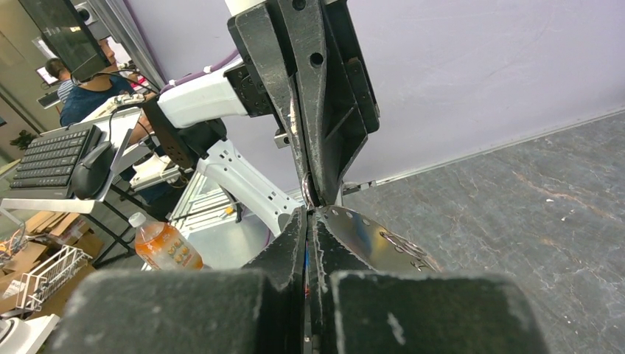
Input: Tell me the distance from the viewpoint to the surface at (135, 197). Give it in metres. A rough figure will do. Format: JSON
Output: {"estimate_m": 1.70}
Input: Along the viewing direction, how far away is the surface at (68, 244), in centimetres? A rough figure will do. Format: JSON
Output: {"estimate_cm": 249}
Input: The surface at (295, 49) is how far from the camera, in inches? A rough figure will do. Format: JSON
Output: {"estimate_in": 7}
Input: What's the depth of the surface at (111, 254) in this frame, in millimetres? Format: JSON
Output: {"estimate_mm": 2620}
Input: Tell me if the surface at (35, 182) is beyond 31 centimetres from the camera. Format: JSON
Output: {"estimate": true}
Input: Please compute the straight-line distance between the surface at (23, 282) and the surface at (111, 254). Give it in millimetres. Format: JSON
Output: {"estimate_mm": 626}
